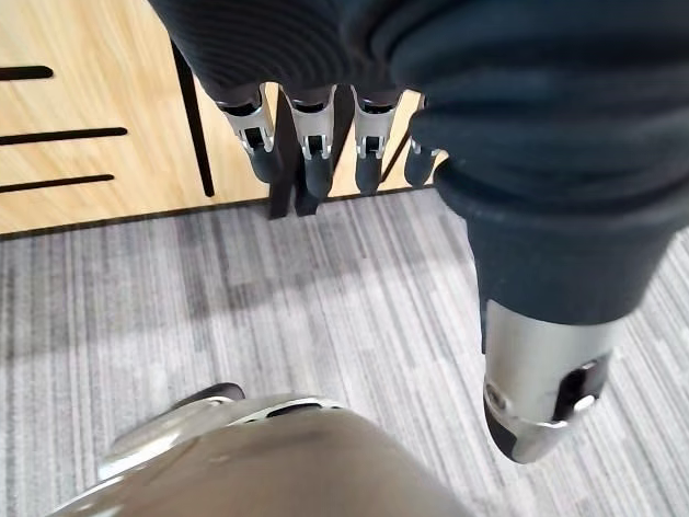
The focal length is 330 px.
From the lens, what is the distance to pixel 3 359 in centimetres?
55.7

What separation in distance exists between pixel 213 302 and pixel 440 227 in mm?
556

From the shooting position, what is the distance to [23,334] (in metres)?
0.578

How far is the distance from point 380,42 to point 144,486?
20.6 cm

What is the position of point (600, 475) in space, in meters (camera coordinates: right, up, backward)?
(0.534, -0.453, -0.662)

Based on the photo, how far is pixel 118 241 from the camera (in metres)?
0.672

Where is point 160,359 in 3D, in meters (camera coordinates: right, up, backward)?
(-0.330, -0.183, -0.599)

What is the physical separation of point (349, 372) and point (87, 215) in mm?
550

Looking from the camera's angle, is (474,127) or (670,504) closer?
(474,127)

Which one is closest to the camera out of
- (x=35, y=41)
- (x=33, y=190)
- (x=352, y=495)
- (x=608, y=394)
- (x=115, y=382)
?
(x=352, y=495)

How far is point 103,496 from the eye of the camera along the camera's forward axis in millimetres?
164

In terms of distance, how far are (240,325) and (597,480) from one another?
797mm

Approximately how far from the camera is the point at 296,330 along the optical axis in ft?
2.176

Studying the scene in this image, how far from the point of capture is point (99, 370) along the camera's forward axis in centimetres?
57.7

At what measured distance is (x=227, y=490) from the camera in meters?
0.138

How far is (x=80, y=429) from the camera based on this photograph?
0.538 m

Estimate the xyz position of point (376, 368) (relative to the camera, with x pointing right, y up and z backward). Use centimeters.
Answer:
(6.4, -22.3, -66.1)

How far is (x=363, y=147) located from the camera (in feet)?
0.560

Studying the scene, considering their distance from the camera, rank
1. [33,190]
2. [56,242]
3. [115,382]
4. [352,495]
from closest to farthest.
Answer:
[352,495], [33,190], [115,382], [56,242]

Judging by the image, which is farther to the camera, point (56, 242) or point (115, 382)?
point (56, 242)

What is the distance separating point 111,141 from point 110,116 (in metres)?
0.047

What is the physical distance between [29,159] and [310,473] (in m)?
0.569

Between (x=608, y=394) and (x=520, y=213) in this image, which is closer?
(x=520, y=213)
